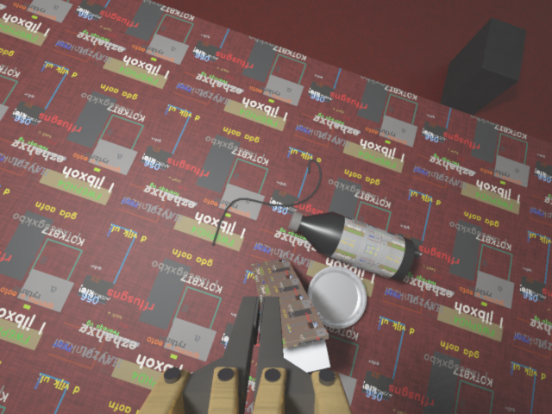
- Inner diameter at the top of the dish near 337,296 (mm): 87 mm
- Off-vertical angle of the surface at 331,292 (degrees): 90 deg
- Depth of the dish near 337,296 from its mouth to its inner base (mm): 11 mm
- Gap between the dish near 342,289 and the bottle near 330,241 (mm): 9 mm
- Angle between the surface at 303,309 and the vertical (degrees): 27 deg
